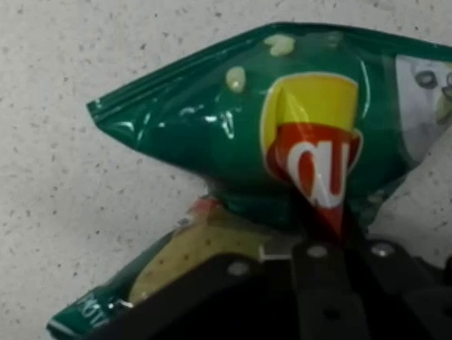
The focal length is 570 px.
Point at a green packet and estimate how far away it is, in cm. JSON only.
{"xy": [247, 139], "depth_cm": 15.6}
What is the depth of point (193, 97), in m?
0.160
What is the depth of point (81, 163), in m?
0.256
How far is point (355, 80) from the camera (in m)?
0.153
